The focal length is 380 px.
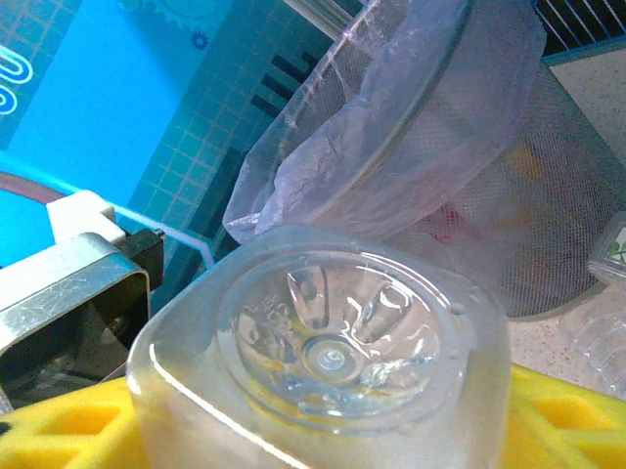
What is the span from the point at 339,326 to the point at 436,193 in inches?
7.81

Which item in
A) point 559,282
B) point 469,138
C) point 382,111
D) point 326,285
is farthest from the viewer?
point 559,282

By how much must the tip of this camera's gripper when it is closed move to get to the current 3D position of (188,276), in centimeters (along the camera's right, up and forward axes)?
(-24.5, -3.8, 64.5)

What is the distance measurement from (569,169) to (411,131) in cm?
17.0

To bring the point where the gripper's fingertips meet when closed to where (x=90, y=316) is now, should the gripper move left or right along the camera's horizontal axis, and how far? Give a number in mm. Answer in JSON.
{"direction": "left", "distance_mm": 64}

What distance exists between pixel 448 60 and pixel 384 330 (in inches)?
7.68

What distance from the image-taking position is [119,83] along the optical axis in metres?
0.636

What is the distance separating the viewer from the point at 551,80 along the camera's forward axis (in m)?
0.282

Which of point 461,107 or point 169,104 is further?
point 169,104

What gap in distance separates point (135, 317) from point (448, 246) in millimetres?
247

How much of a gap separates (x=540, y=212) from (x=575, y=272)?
0.293ft

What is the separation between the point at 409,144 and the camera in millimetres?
234

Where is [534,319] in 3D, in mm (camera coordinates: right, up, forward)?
(228, -85, 393)

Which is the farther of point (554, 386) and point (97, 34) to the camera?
point (97, 34)

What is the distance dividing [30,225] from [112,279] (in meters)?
0.578

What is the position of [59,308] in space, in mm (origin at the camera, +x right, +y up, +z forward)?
(-65, -18, 97)

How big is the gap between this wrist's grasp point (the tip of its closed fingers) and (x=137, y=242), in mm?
67

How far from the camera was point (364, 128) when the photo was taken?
0.752 feet

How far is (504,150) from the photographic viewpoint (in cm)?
27.0

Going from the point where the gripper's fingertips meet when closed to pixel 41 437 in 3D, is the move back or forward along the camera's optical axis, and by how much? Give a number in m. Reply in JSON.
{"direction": "back", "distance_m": 0.034}

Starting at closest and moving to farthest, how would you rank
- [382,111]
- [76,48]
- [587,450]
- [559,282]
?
[587,450] → [382,111] → [559,282] → [76,48]

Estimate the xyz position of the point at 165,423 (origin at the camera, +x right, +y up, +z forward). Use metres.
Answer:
(-0.024, -0.030, 0.061)

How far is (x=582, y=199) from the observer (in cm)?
32.5

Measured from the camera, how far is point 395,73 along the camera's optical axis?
220mm

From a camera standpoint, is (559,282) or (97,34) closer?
(559,282)

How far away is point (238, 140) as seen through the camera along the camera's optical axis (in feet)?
2.367

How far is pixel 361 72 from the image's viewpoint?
440 millimetres
